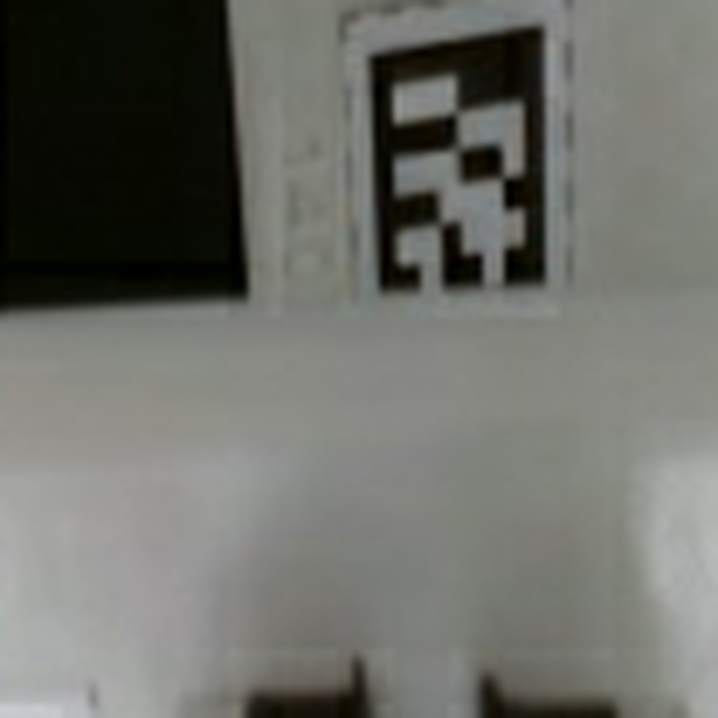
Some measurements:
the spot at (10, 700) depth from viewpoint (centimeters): 7.4
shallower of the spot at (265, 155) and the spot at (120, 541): spot at (120, 541)
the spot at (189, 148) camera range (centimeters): 13.4
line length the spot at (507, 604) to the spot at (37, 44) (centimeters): 8.0
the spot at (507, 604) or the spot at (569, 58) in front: spot at (507, 604)
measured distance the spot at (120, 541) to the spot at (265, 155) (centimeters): 5.5
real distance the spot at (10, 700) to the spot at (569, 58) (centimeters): 7.5
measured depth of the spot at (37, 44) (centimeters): 12.9
